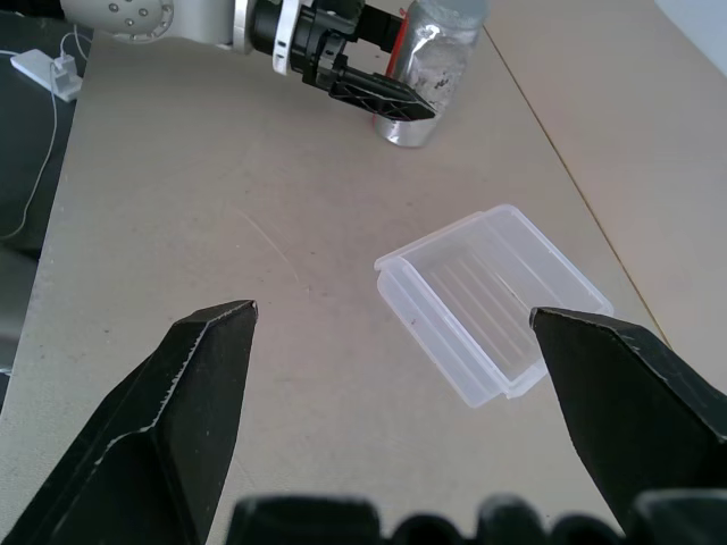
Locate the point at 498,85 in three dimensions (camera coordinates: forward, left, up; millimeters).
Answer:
(468, -144, 195)

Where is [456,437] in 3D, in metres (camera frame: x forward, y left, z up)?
(0.265, -0.056, -0.097)

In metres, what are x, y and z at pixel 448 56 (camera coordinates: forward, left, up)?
(0.307, -0.060, 0.148)

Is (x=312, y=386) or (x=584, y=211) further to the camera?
(x=584, y=211)

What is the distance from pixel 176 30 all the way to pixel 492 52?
0.35 m

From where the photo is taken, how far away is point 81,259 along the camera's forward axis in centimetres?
25.9

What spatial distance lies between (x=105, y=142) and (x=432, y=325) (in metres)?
0.25

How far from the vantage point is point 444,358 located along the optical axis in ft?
0.92

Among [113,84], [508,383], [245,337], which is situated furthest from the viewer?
[113,84]

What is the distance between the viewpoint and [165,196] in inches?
11.63

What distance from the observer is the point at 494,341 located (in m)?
0.31

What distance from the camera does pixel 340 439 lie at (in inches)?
9.73

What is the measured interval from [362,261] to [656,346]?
247mm

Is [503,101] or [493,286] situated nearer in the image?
[493,286]

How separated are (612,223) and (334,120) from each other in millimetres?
260

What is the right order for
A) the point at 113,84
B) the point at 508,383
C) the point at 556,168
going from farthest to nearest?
the point at 556,168, the point at 113,84, the point at 508,383

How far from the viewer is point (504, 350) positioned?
0.31 meters

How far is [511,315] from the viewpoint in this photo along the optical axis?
1.073 feet

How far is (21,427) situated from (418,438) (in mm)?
200

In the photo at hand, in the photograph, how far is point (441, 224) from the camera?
0.35 metres

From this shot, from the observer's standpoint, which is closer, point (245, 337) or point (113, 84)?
point (245, 337)

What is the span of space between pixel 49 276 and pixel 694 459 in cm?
28.9

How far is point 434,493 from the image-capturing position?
0.799 ft
